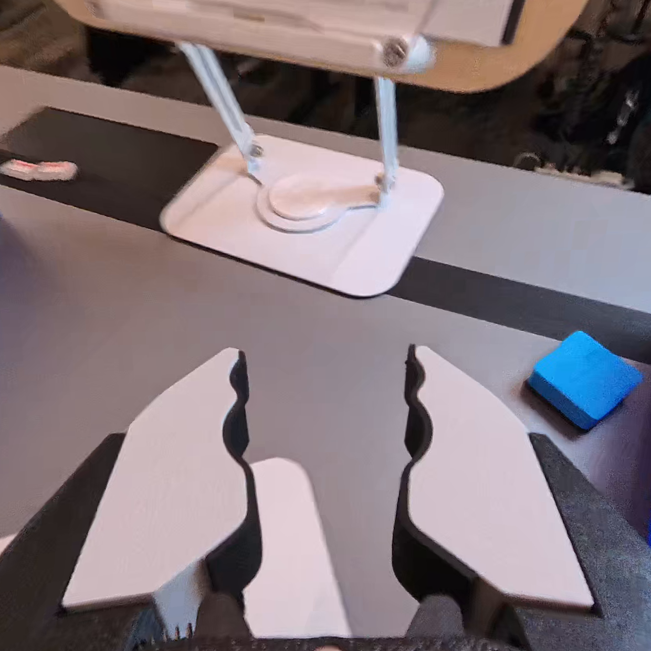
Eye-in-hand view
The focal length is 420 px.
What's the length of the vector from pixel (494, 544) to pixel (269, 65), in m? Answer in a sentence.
Going straight from pixel (494, 544) to pixel (269, 65) covers 2.552 meters.
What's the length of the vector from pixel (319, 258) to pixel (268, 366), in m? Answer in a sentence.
Going straight from pixel (319, 258) to pixel (268, 366) covers 0.110 meters.
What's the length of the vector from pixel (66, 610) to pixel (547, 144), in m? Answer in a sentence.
Going straight from pixel (66, 610) to pixel (547, 144) covers 2.030 meters.
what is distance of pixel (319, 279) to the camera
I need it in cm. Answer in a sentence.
In camera coordinates, pixel (319, 279) has a depth of 34.9 centimeters.
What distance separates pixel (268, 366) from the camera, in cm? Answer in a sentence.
Pixel (268, 366) lies at roughly 30.4 centimeters from the camera.
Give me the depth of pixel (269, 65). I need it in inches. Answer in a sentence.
The camera is separated from pixel (269, 65) by 88.8 inches.
